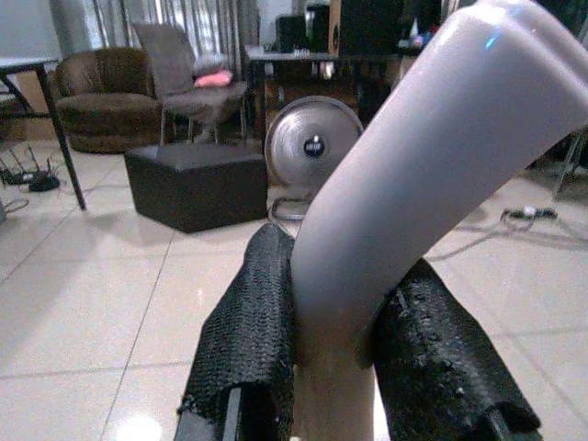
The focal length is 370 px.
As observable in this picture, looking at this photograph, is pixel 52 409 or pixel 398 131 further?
pixel 52 409

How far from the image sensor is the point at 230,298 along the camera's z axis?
2.57 inches

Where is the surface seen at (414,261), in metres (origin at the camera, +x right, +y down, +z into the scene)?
(0.022, 0.008, 0.067)

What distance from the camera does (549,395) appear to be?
849mm

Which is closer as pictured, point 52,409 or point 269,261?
point 269,261

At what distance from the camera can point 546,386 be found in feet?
2.845

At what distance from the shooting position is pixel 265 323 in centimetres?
5.8

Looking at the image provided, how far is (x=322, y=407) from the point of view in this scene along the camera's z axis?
0.085 metres

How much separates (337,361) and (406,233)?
0.102 feet

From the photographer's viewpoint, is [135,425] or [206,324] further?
[135,425]

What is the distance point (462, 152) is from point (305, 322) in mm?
42

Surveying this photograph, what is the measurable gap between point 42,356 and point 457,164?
3.822 ft

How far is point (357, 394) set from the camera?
0.275 ft

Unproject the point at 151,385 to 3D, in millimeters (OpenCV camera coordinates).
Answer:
(-338, 398, 877)

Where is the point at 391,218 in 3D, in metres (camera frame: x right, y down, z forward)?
(0.016, 0.000, 0.062)

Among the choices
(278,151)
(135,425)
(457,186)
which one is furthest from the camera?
(278,151)

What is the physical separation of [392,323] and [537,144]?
0.039 meters

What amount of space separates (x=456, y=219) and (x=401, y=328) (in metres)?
0.021

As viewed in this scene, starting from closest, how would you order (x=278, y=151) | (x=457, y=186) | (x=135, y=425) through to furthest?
(x=457, y=186) < (x=135, y=425) < (x=278, y=151)

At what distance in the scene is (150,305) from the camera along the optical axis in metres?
1.104

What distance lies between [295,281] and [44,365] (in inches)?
43.63

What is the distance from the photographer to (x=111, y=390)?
86.7cm

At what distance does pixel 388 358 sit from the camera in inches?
2.53
